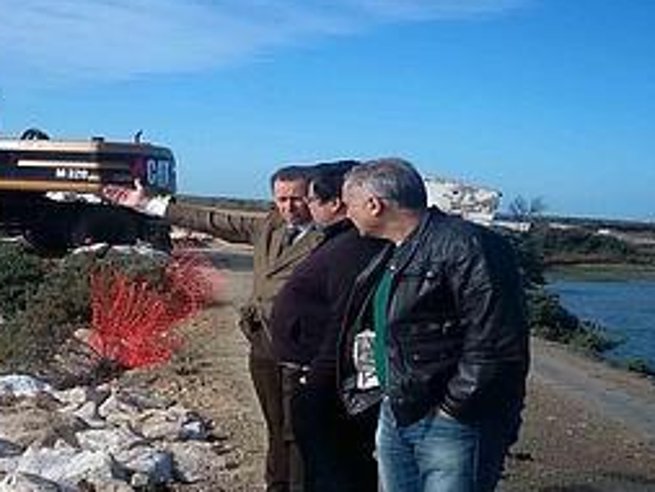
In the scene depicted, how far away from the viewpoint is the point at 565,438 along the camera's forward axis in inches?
382

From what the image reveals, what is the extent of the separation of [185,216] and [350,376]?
272 centimetres

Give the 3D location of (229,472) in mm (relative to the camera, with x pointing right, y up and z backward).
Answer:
(-635, -1464, -7555)

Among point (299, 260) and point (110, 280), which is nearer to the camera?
point (299, 260)

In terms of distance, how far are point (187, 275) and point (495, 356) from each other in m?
14.3

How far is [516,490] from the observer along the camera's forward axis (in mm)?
7695

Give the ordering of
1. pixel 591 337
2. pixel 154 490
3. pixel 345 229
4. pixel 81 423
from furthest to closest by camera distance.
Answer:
pixel 591 337 → pixel 81 423 → pixel 154 490 → pixel 345 229

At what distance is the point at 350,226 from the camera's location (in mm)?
5457

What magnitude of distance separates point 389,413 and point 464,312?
0.58 metres

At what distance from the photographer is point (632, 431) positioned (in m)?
10.4

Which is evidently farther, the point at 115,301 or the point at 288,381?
the point at 115,301

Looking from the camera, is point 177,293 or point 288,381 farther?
point 177,293

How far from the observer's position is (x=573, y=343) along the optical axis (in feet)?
65.6

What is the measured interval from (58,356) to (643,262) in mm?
51588

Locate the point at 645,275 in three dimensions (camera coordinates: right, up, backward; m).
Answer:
(13.98, -1.34, -54.20)

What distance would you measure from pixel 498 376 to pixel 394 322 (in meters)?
0.41

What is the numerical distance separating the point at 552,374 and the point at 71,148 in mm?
11085

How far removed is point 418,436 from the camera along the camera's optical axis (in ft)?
14.0

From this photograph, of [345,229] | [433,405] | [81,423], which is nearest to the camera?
[433,405]

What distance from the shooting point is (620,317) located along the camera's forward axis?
107 feet

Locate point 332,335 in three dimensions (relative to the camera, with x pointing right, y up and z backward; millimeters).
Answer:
(19, -388, -5142)

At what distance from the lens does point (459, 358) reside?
4.15 metres

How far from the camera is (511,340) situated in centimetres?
411
